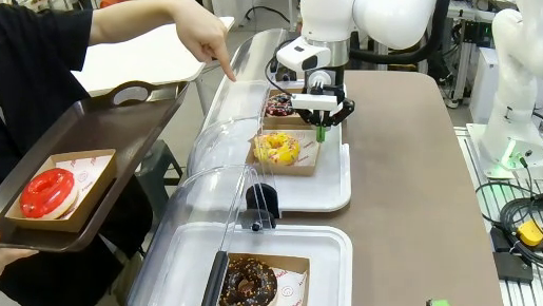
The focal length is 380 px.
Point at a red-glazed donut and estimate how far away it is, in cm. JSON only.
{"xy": [50, 194], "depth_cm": 40.3}
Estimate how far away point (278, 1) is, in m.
3.643
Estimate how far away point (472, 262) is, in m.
0.574
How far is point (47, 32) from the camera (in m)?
0.531
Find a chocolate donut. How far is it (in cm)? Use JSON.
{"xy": [251, 286], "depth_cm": 54.7}
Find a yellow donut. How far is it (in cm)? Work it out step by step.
Position in the image: (277, 147)
Edges: (254, 148), (298, 148)
Apparent size = 298 - 254 = 44 px
Real size ~ 9.1 cm
Depth = focal length * real size / apparent size = 380 * 9.1 / 44 = 78.6 cm
